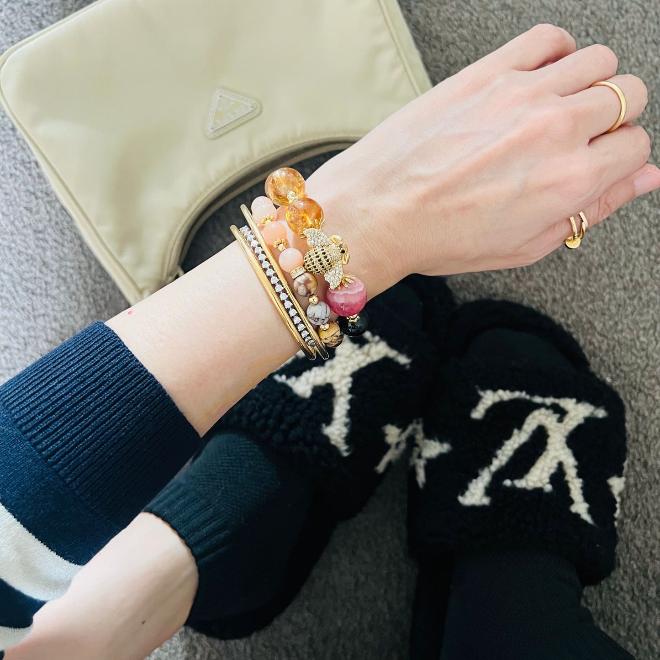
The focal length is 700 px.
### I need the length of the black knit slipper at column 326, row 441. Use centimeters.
around 21.5 centimeters

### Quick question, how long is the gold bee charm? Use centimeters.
around 2.3 centimeters

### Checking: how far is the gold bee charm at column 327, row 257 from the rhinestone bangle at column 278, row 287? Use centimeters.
around 2.0 centimeters

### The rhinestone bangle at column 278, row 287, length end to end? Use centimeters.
around 6.0 centimeters

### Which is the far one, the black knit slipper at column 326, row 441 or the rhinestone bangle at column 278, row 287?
the black knit slipper

